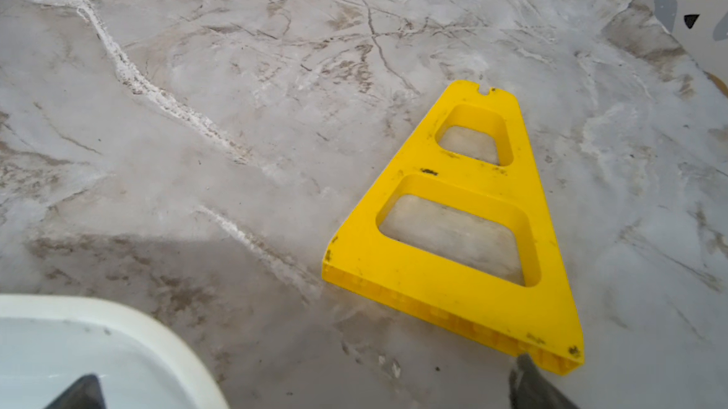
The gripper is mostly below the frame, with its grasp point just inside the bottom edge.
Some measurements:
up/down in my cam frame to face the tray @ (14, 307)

In the picture, up.

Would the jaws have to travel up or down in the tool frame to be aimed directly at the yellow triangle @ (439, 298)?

You'd move down.

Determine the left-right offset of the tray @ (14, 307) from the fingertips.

About 7.1cm to the left, I think.

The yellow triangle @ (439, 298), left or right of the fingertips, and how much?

Estimate: 4.6cm to the right.

